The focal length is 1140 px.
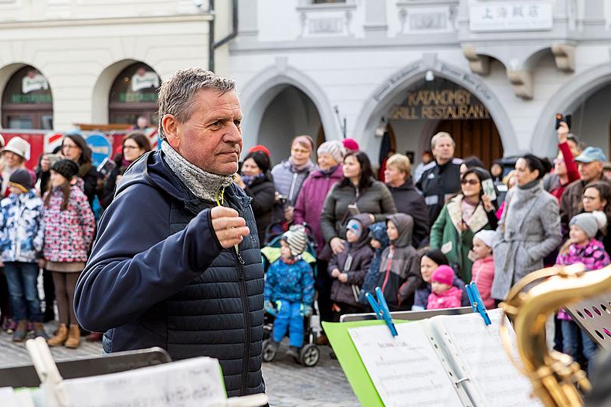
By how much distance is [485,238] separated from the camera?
8.78m

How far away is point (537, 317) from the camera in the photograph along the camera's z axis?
1693 millimetres

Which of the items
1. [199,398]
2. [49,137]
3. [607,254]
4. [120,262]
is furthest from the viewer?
[49,137]

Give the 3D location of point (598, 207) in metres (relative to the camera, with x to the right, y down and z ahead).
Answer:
(2.25, 0.03, 8.81)

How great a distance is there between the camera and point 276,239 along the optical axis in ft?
31.1

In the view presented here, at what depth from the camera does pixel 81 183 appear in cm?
1008

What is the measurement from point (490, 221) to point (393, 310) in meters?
1.10

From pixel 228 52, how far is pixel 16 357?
15.4 m

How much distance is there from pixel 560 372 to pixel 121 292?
1486 millimetres

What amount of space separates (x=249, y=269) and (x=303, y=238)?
603cm

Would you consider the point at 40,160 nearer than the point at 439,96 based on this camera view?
Yes

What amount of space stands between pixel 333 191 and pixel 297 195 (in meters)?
0.77

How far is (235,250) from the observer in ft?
10.7

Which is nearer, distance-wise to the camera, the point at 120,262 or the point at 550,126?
the point at 120,262

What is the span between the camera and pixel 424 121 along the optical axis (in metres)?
25.8

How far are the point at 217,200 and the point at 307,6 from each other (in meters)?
20.3

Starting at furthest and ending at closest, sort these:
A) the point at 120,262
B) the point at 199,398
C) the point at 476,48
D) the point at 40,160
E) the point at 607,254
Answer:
the point at 476,48 → the point at 40,160 → the point at 607,254 → the point at 120,262 → the point at 199,398

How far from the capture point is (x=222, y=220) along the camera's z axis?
9.19 feet

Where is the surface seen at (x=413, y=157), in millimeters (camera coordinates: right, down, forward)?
(2460, -1037, 25981)

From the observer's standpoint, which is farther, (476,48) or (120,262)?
(476,48)

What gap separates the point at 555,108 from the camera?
21830 millimetres

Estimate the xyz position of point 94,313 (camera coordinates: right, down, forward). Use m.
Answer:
(-0.56, 0.29, 3.02)

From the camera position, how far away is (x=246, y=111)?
24259 mm
